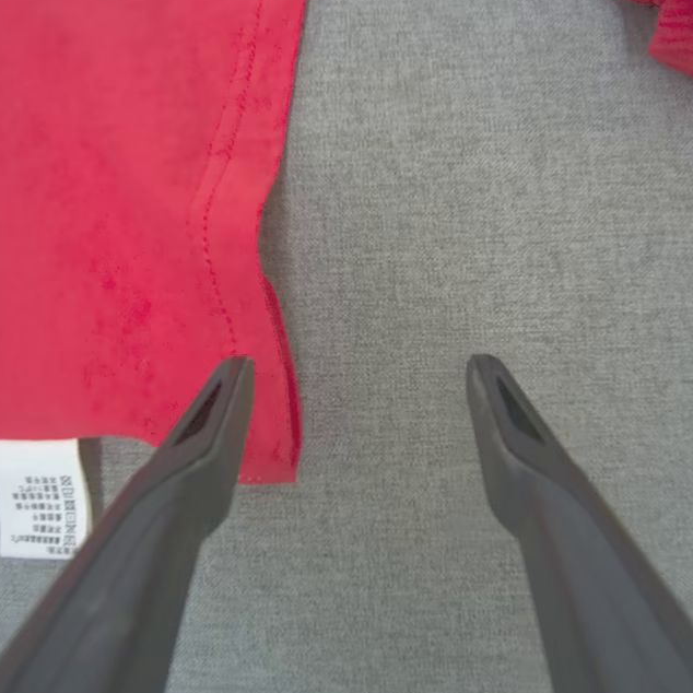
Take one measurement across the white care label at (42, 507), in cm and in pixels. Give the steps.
Actual size ≈ 3.1 cm
Edge pixels: (42, 442), (42, 560)
Size in pixels = 560 - 442 = 118 px
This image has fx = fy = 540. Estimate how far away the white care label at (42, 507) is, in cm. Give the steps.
Depth = focal length * actual size / size in pixels = 540 * 3.1 / 118 = 14.2 cm
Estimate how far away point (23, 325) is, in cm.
14.1
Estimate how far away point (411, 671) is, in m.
0.133
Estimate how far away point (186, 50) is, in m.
0.152
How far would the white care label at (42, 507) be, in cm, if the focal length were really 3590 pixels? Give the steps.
Depth = focal length * actual size / size in pixels = 3590 * 3.1 / 118 = 94.3 cm
